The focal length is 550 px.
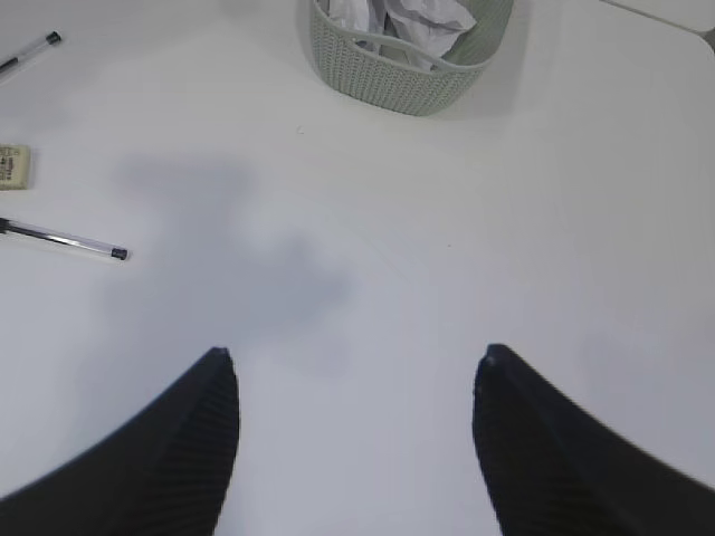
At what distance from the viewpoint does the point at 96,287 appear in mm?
393

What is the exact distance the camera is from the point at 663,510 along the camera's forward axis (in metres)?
0.063

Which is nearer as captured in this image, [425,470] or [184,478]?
[184,478]

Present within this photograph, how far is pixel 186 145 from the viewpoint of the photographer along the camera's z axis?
0.440 m

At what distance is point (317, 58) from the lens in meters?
0.457

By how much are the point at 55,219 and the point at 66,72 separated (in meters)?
0.127

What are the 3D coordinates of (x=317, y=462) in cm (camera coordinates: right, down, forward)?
(-2.9, 14.9, 38.1)

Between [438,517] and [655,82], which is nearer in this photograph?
[438,517]

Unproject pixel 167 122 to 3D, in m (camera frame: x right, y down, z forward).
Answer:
(-0.155, -0.101, 0.443)

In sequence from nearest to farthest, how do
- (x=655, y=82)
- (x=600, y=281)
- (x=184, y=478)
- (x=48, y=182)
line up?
(x=184, y=478), (x=48, y=182), (x=600, y=281), (x=655, y=82)

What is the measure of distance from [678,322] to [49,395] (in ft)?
1.584

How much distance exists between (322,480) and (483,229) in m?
0.233

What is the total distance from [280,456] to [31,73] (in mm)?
353

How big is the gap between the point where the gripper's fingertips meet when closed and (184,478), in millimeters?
45

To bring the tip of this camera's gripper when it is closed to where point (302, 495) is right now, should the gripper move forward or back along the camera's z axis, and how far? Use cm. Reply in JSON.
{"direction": "forward", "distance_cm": 25.2}

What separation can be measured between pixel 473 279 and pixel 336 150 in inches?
6.14

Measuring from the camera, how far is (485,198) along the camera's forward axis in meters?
0.471

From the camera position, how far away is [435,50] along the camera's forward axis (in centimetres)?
49.2

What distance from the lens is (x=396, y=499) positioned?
382 millimetres

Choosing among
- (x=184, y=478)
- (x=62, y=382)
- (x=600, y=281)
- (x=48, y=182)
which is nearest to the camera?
(x=184, y=478)

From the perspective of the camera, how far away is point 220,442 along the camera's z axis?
10.3cm

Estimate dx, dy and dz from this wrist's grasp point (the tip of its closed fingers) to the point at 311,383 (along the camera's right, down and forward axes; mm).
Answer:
(-34, 73, 276)

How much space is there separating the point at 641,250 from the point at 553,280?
9.1 cm

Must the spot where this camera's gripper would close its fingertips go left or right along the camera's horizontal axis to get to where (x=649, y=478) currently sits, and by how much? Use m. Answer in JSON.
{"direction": "right", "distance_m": 0.038}

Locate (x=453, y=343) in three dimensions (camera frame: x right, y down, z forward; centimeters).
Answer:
(7.2, 7.4, 42.4)

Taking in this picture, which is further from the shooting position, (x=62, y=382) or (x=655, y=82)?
(x=655, y=82)

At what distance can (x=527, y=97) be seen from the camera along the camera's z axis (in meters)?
0.513
